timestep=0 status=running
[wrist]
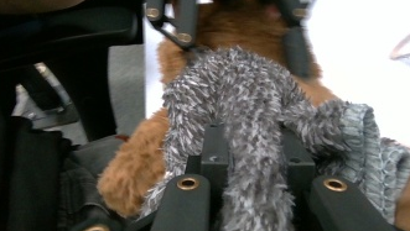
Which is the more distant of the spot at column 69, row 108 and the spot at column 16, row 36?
spot at column 69, row 108
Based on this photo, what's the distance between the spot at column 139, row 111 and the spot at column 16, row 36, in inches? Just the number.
36.3
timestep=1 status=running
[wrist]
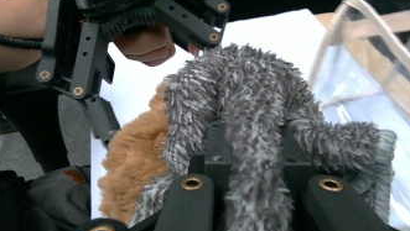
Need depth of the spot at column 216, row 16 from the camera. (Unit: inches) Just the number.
7.6
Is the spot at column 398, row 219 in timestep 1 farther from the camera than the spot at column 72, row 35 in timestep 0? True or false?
False.
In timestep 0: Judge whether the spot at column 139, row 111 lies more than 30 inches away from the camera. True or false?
True.
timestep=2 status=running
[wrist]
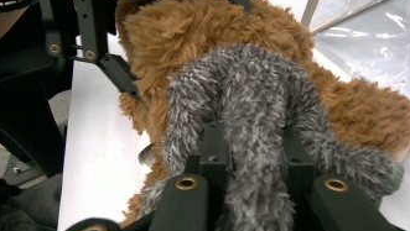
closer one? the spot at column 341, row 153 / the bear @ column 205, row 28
spot at column 341, row 153
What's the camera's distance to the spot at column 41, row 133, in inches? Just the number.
19.4
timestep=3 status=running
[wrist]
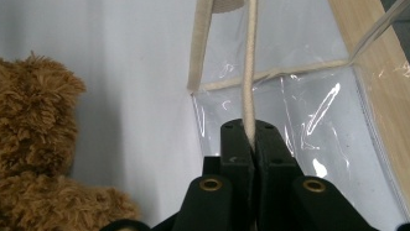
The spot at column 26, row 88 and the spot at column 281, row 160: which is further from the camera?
spot at column 26, row 88
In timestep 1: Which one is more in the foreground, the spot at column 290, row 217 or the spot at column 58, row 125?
spot at column 290, row 217
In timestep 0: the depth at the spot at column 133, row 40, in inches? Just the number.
16.9
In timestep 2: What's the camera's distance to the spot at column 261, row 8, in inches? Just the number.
7.0
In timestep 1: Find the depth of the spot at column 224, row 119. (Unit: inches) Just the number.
3.7
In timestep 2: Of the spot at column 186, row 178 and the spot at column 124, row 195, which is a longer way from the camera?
spot at column 124, row 195
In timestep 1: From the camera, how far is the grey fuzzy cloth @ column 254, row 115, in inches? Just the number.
3.3
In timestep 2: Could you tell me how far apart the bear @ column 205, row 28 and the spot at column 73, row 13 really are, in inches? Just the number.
3.6
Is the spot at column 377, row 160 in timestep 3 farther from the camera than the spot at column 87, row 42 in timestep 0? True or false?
False.
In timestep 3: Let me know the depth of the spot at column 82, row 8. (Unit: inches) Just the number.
13.8
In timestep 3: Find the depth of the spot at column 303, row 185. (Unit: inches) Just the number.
2.6
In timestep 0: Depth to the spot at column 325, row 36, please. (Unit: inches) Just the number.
14.5
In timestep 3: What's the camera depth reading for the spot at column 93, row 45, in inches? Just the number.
13.1
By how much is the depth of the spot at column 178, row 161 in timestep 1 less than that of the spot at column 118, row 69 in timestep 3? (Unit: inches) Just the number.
9.0
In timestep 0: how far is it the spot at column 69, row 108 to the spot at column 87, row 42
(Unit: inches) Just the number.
43.4
